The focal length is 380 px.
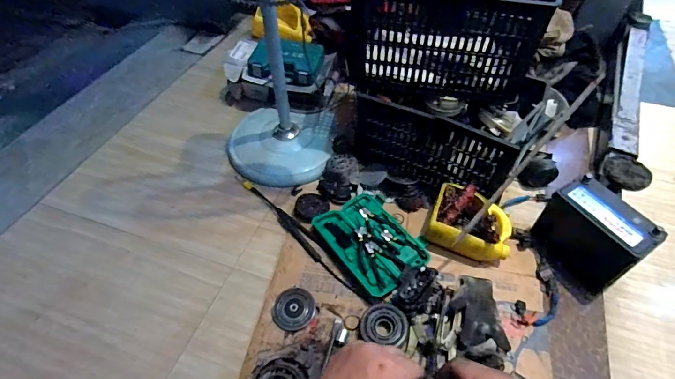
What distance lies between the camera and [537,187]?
115.3 centimetres

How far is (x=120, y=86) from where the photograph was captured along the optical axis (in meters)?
1.631

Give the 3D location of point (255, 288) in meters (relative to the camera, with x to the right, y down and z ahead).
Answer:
(-0.211, 0.257, 0.993)

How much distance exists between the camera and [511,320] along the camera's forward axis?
0.907 metres

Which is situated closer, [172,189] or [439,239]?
[439,239]

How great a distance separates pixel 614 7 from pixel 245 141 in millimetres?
1532

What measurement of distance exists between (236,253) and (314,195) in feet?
0.931

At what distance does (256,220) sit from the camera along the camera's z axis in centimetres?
113.2

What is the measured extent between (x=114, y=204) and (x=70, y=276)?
9.23 inches

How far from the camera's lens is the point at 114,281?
1.028 metres

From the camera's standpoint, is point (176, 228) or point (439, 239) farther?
point (176, 228)

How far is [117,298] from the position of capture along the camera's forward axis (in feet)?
3.274

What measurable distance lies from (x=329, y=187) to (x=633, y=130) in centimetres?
102.7

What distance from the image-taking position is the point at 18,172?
1321 mm

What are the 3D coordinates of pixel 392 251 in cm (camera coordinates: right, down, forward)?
(15.3, 17.1, 101.9)

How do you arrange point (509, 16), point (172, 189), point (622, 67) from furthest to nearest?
point (622, 67) > point (172, 189) > point (509, 16)

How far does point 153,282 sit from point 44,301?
25.4cm

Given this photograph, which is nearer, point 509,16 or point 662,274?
point 509,16

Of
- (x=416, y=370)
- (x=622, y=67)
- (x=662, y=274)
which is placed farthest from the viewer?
(x=622, y=67)

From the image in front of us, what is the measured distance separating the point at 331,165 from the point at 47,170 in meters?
0.972

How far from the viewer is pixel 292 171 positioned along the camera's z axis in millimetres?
1210

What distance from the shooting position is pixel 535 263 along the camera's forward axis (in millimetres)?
996

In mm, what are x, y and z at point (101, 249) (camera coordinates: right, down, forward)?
(-655, 167, 1093)
